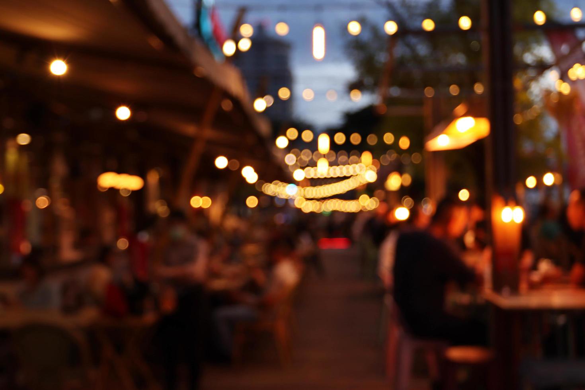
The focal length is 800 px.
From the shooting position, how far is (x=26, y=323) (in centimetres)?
570

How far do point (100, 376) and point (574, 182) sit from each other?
904 cm

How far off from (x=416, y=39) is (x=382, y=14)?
6.02m

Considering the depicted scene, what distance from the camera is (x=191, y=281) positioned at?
6.70 metres

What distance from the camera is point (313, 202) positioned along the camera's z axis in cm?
6644

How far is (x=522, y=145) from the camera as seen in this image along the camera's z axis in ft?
67.2

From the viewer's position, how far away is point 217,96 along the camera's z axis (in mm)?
6977

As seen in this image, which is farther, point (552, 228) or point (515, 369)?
point (552, 228)

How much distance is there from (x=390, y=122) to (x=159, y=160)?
8762 mm

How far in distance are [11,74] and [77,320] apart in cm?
233

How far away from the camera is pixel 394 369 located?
6.81 meters

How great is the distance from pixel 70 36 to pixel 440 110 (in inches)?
348

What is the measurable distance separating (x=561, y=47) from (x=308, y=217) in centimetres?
4158

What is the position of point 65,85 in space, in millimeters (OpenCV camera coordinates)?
(-2025, -978, 7137)

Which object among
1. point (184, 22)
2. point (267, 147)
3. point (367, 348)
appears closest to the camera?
point (184, 22)

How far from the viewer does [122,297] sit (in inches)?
252

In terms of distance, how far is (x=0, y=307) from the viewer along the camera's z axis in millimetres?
7004

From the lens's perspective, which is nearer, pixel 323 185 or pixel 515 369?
pixel 515 369

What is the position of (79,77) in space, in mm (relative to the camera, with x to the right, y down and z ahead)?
(-1709, -940, 6418)

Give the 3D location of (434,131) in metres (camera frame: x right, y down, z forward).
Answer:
(1.63, -0.73, 9.17)

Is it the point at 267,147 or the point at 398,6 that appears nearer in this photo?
the point at 267,147

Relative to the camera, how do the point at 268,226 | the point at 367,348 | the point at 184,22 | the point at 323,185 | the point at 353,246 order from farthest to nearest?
the point at 323,185 > the point at 353,246 > the point at 268,226 > the point at 367,348 > the point at 184,22

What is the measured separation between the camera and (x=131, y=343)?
21.0 ft
